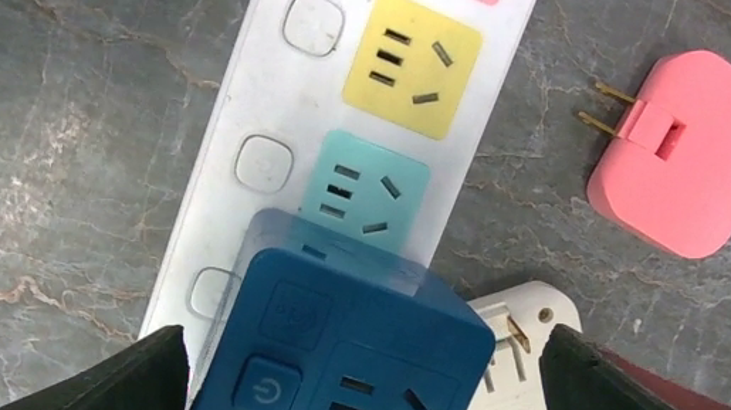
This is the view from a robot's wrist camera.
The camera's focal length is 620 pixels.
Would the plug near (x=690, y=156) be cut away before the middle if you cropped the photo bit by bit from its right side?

Yes.

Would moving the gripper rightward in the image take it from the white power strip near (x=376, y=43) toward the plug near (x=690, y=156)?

Yes.

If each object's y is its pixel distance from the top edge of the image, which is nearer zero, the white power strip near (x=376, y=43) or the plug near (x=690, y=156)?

The white power strip.

